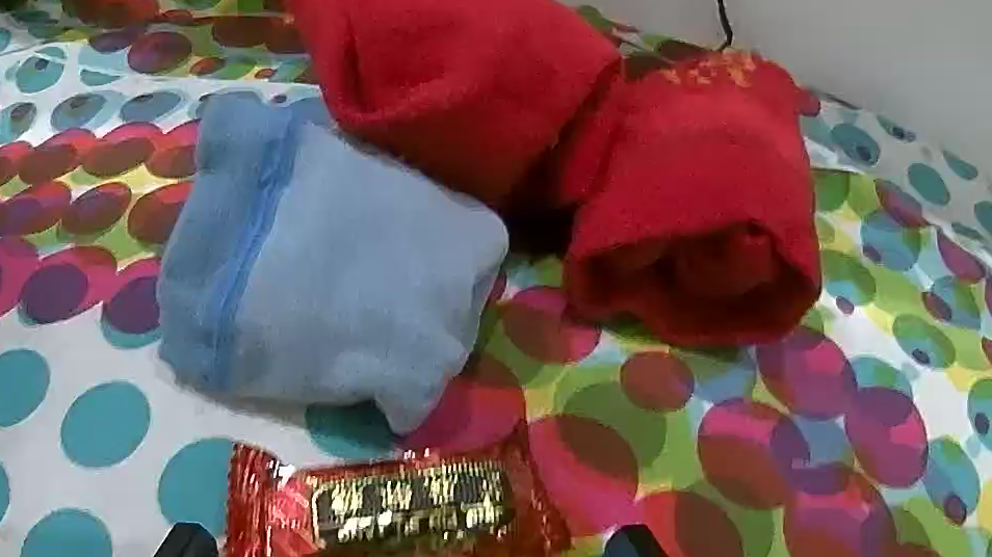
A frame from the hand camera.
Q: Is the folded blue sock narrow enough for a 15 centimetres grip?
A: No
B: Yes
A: B
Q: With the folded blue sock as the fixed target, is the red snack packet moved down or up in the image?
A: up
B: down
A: A
